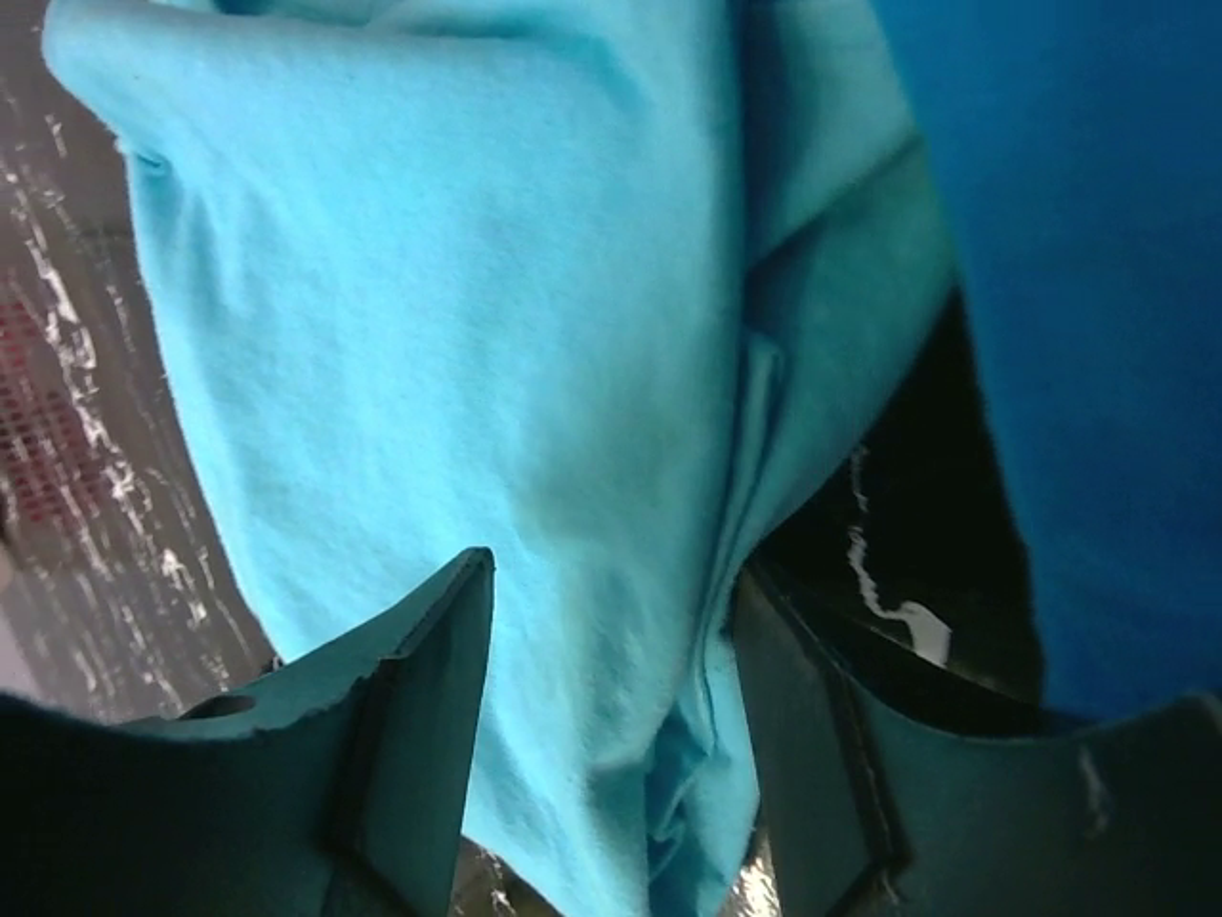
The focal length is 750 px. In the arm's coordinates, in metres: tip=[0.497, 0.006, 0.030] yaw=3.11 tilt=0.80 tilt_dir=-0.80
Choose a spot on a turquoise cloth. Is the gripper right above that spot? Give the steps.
Turquoise cloth: pixel (545, 281)
Where the gripper would land: (609, 564)
Gap right in the picture ≈ -0.008 m
Gap up in the picture ≈ 0.055 m
Picture right, in the arm's axes = (cos(yaw), sin(yaw)) = (cos(3.11), sin(3.11)) = (-1.000, 0.032)
Picture up, in the arm's axes = (-sin(yaw), cos(yaw)) = (-0.032, -1.000)
Move = gap right × picture right + gap up × picture up = -0.008 × (-1.000, 0.032) + 0.055 × (-0.032, -1.000) = (0.006, -0.055) m
Target = tip + move = (0.497, 0.006) + (0.006, -0.055) = (0.503, -0.049) m
Length of the move = √(0.006² + (-0.055)²) = 0.055 m
Lined up (within 0.02 m)? 0.055 ≥ 0.02, so no
